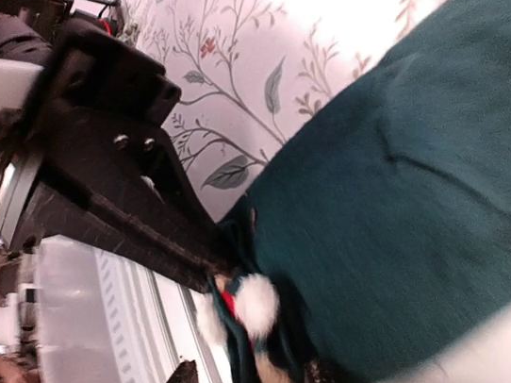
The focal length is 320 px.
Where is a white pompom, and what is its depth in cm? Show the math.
Location: (257, 301)
Opposite edges: (256, 274), (256, 338)
Span in pixels = 338 - 274 = 64 px
Actual span ≈ 2.1 cm
Distance = focal length × actual span / span in pixels = 320 × 2.1 / 64 = 10.5 cm
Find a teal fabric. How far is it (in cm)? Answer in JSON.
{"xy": [400, 227], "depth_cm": 8.2}
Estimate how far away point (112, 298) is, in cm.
23.0
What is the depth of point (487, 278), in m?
0.064
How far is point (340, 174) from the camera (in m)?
0.097
